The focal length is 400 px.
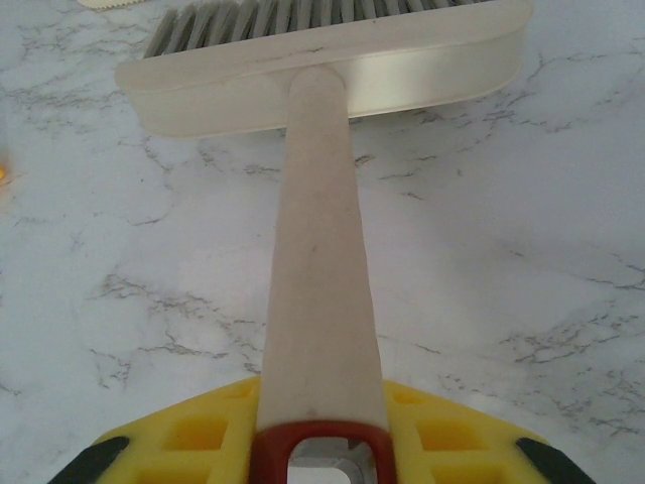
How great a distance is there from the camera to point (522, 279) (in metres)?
0.159

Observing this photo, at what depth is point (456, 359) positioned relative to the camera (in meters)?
0.153

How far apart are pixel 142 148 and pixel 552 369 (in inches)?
9.61

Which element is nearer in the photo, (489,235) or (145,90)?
(145,90)

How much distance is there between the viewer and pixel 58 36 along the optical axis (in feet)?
1.062

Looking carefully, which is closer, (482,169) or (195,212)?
(482,169)

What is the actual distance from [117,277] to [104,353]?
39mm

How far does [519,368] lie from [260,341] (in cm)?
10.5

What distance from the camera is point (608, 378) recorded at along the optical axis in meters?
0.138

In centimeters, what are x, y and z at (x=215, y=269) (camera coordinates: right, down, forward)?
(-5.3, 1.2, 19.7)

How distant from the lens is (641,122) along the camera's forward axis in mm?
172

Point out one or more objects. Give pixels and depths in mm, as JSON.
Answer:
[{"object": "cream brush handle", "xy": [317, 252], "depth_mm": 89}]

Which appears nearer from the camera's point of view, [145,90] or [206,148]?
[145,90]

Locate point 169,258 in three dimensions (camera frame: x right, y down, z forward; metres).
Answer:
(-0.079, 0.007, 0.206)

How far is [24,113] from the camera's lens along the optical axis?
29.2 centimetres

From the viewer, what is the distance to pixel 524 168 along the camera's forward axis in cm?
17.7

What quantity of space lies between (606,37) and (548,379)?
0.169 m

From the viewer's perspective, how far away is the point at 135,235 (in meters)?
0.218
